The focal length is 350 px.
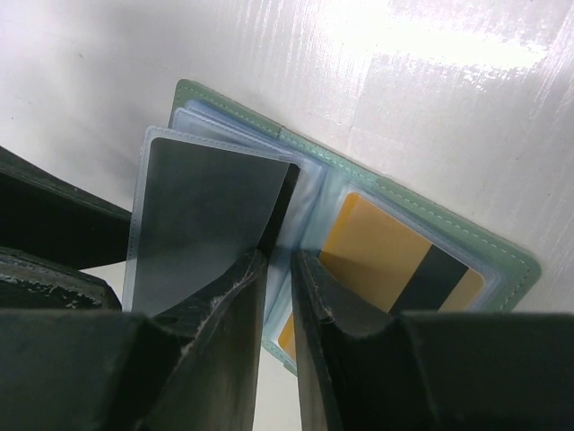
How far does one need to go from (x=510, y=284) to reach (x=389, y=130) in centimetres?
6.4

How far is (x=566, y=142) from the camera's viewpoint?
9.6 cm

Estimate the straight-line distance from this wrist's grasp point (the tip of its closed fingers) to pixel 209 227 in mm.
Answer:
34

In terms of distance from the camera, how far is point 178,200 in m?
0.146

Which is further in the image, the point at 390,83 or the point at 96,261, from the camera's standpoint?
the point at 96,261

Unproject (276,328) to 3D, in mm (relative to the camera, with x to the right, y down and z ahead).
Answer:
(-5, 53, 163)

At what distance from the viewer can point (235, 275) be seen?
0.345 ft

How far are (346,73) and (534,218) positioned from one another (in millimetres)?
76

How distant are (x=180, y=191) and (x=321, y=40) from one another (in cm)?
8.1

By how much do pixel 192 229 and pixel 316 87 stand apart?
7.8 cm

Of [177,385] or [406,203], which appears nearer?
[177,385]

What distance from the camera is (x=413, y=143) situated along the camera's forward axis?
0.379 ft

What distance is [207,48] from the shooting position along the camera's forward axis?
0.474ft

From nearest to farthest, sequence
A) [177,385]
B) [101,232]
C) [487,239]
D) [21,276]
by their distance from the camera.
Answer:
1. [177,385]
2. [21,276]
3. [487,239]
4. [101,232]

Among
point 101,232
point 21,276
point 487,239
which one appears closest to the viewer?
point 21,276

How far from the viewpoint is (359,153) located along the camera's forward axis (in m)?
0.125

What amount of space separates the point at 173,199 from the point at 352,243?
0.076 meters

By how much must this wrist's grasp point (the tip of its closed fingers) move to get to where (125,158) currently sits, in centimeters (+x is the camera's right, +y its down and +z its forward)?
(-8.7, -5.1, 4.0)

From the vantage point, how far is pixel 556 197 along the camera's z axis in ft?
0.329

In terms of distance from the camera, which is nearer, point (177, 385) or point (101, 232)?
point (177, 385)

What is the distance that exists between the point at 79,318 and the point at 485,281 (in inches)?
4.64

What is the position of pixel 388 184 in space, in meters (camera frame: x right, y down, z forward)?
(0.036, -0.011, 0.121)

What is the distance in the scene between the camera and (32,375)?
27mm

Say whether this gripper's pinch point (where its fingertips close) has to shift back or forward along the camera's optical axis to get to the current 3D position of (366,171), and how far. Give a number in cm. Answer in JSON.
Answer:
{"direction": "back", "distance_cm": 2.5}

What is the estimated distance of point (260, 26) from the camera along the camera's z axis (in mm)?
130

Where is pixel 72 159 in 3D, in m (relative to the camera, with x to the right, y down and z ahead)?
(-0.137, -0.036, 0.217)

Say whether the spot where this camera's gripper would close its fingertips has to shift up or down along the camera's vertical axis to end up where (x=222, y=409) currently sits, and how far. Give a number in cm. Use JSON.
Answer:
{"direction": "down", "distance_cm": 1.8}
